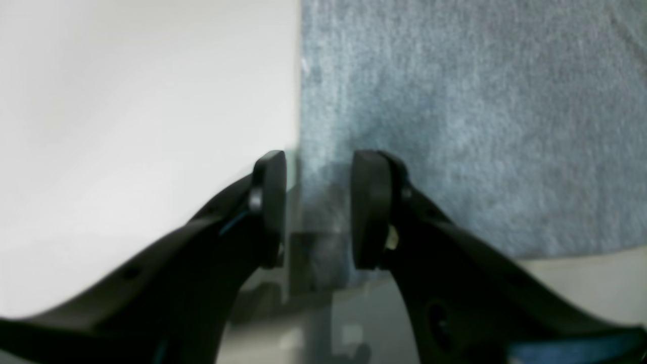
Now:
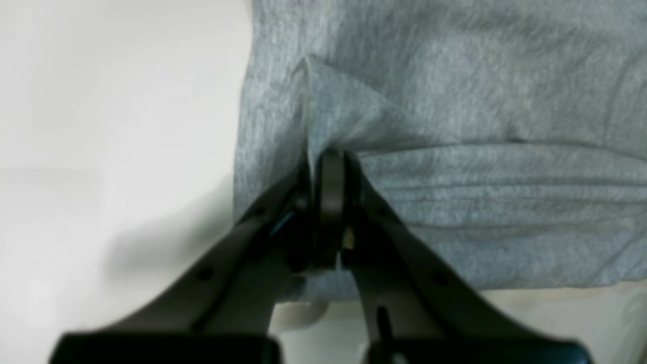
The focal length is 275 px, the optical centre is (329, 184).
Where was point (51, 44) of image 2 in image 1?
out of view
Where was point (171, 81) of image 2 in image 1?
out of view
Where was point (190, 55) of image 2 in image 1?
out of view
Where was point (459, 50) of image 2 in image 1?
out of view
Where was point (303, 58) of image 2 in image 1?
moved
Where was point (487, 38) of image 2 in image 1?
out of view
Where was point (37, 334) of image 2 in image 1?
out of view
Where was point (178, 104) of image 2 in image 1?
out of view
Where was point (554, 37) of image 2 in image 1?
out of view
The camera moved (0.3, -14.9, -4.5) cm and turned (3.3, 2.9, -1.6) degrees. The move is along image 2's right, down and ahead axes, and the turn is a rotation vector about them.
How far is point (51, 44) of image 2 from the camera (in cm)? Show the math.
In image 1: out of view, so can't triangulate
Estimated depth ≈ 9.5 cm
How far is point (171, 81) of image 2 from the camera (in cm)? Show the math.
In image 1: out of view, so can't triangulate
Estimated depth ≈ 11.0 cm
